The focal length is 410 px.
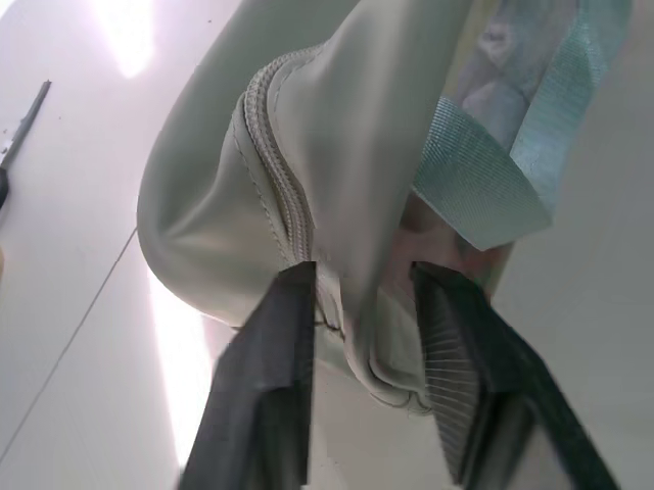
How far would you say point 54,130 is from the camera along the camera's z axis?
0.38m

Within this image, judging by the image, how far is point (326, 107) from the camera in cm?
9.1

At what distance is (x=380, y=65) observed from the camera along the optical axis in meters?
0.09

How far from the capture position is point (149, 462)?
21.6cm

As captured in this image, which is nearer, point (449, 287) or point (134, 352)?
point (449, 287)

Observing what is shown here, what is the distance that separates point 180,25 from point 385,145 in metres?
0.40

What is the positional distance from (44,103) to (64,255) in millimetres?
201

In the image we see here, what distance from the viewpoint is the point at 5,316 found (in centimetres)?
29.9

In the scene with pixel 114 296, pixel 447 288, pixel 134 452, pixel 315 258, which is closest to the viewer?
pixel 447 288

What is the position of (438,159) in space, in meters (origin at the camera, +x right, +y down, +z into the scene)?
(0.025, -0.020, 0.092)

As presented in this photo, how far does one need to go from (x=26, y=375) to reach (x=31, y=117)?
269 millimetres

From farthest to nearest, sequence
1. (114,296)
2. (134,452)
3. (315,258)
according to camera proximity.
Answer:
(114,296), (134,452), (315,258)

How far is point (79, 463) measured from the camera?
228mm

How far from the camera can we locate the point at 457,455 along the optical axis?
0.07 m

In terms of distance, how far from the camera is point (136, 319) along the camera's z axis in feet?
0.86

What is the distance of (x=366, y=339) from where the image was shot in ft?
0.34

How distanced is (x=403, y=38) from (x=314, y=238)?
0.05 metres

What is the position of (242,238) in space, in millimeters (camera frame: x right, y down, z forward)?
(-24, -3, 116)

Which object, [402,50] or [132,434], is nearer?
[402,50]

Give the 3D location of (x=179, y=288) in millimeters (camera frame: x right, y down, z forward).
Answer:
(-46, 13, 126)

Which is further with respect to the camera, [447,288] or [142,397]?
[142,397]

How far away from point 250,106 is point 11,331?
30.4 cm

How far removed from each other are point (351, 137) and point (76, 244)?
0.30 m
